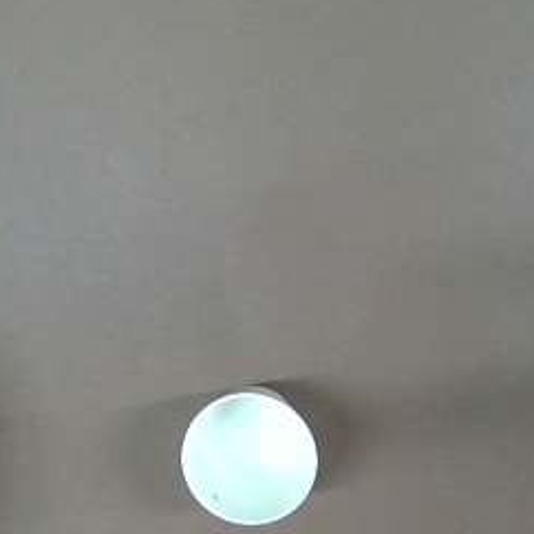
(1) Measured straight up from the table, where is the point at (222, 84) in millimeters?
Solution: 0 millimeters
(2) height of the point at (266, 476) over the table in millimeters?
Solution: 61 millimeters
